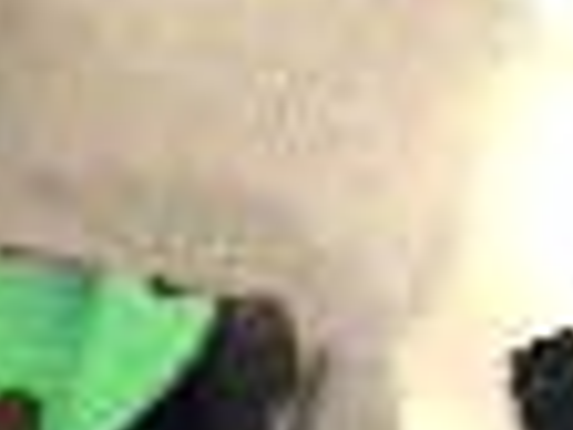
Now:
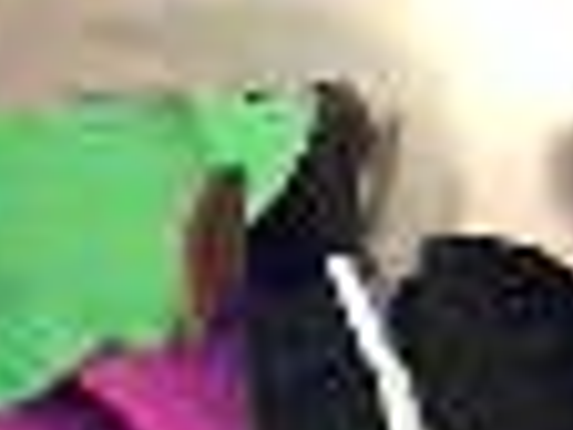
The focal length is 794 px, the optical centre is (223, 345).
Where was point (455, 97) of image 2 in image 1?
[390, 335]
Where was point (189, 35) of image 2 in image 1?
[117, 203]
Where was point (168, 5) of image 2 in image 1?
[105, 166]
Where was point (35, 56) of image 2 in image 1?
out of view
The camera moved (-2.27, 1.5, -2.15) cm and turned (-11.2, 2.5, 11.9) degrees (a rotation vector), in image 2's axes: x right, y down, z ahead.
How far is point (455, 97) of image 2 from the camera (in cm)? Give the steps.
Match in image 1: (390, 335)
Lens distortion: too large to triangulate
Estimated depth: about 12.2 cm
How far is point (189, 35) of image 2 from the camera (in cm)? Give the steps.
Match in image 1: (117, 203)
Lens distortion: too large to triangulate
Estimated depth: about 14.2 cm
